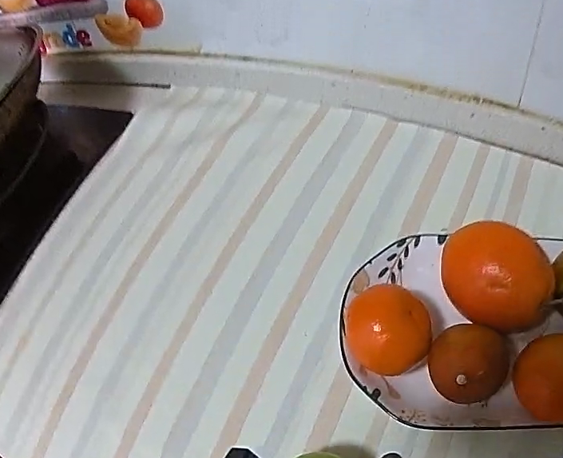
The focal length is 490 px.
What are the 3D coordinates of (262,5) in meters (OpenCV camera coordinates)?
(-0.032, -0.238, 0.485)

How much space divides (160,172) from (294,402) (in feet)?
0.979

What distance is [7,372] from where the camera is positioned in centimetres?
41.9

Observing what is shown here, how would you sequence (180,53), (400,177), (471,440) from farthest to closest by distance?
(180,53), (400,177), (471,440)

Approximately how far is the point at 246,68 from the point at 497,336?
16.29 inches

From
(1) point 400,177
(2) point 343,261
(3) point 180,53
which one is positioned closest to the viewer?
(2) point 343,261

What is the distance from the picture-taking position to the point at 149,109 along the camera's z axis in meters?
0.604

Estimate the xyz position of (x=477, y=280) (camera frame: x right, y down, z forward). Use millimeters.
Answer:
(128, 32, 301)

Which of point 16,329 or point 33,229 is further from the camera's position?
point 33,229

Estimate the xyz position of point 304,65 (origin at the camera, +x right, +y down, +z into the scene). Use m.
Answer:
(0.018, -0.181, 0.525)

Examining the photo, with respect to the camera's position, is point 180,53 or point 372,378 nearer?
point 372,378

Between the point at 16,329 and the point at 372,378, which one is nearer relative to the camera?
the point at 372,378

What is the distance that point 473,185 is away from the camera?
44.0cm

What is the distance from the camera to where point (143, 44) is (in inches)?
23.95

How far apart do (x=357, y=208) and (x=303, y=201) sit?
5.1cm

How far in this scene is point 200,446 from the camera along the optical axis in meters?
0.341

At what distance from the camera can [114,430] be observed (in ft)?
1.187

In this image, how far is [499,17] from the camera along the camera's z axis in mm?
371

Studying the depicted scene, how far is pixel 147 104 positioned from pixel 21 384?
36.6 centimetres

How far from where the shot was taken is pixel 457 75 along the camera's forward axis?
44.4 cm

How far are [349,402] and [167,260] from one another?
0.710 feet

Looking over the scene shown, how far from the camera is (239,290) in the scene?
41.6 cm

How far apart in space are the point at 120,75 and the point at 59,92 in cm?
12.8
